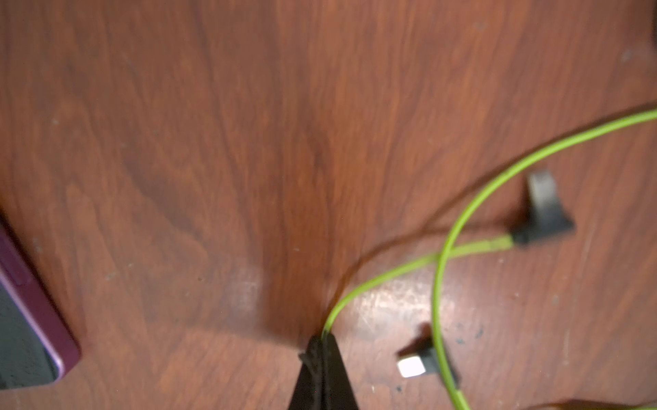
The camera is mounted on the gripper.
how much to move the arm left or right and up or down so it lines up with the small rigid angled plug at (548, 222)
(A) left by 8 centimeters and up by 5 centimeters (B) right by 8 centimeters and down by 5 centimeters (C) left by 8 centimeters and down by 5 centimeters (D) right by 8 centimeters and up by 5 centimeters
(D)
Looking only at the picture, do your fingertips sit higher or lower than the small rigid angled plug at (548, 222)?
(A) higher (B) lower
(B)
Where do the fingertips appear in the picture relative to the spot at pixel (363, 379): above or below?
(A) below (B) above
(B)
